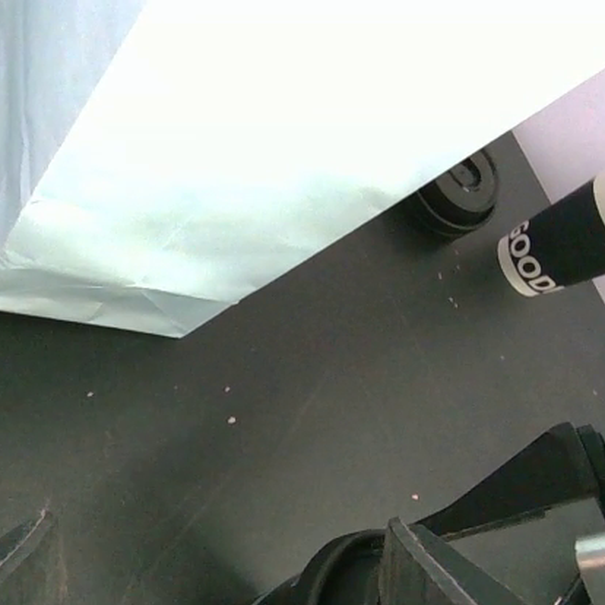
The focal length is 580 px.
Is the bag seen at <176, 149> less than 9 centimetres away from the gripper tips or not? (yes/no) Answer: No
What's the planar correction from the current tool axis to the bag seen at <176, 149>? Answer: Left: 1.5 centimetres, then up: 5.3 centimetres
